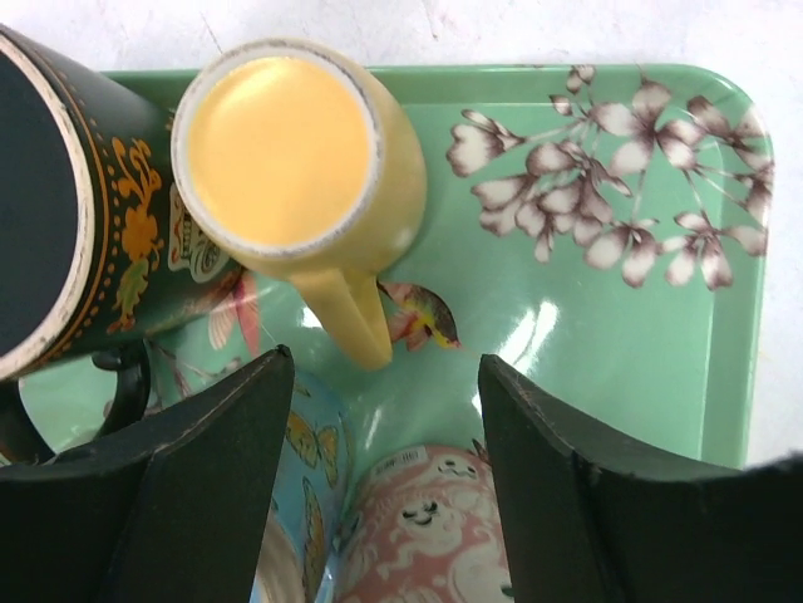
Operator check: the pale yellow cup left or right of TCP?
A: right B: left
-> B
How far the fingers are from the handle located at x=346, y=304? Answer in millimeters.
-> 22 millimeters
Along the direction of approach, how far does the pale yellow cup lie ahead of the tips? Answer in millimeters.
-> 17 millimeters
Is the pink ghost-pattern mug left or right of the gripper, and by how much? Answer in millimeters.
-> right 14 millimeters
